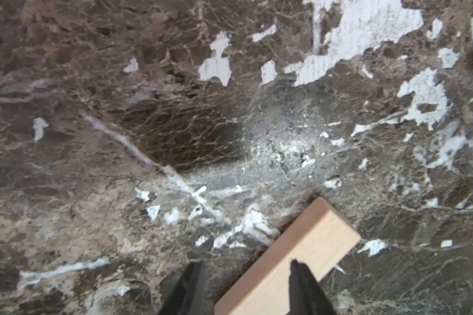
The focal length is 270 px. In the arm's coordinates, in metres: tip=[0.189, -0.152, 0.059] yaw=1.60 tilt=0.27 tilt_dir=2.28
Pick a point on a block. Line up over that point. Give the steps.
Block: pixel (319, 238)
Spot straight below the gripper: (229, 199)
Error right in the image ~ 0.044 m
Error up in the image ~ -0.019 m
Image right, in the arm's axes = (cos(yaw), sin(yaw)) = (cos(1.60), sin(1.60)) = (-0.029, 1.000)
Image up, in the arm's axes = (-sin(yaw), cos(yaw)) = (-1.000, -0.029)
Move = error right * image right + error up * image up = 0.044 * (-0.029, 1.000) + (-0.019) * (-1.000, -0.029) = (0.018, 0.045) m
Goal = tip + move = (0.189, -0.152) + (0.018, 0.045) = (0.207, -0.107) m
Length of the move = sqrt(0.018**2 + 0.045**2) = 0.048 m
Lined up before the move (within 0.02 m)? 0.048 >= 0.02, so no
